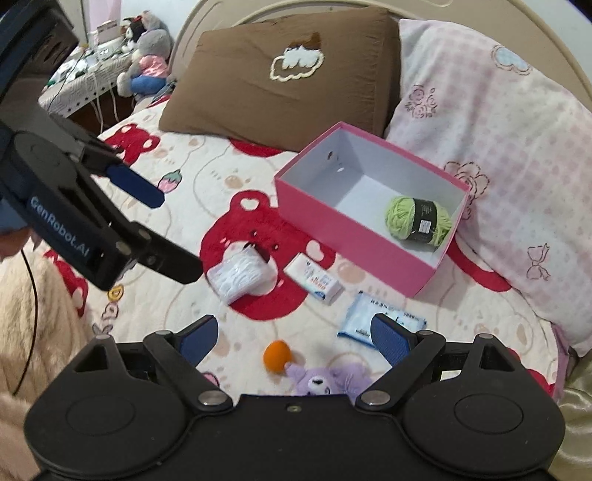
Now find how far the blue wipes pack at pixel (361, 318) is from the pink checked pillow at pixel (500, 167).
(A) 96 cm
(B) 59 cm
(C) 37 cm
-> C
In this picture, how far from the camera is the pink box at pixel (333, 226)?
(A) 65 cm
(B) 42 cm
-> B
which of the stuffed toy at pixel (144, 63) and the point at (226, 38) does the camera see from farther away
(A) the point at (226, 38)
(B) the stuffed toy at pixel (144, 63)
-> B
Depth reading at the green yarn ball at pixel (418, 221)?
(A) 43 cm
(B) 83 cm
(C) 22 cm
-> A
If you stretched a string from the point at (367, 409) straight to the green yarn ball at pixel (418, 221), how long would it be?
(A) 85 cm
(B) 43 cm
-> B
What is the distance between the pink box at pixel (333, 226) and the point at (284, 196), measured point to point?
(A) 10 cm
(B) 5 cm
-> A
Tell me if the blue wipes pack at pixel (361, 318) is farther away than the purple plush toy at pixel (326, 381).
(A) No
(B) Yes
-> B
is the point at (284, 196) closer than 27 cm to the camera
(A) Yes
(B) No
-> B
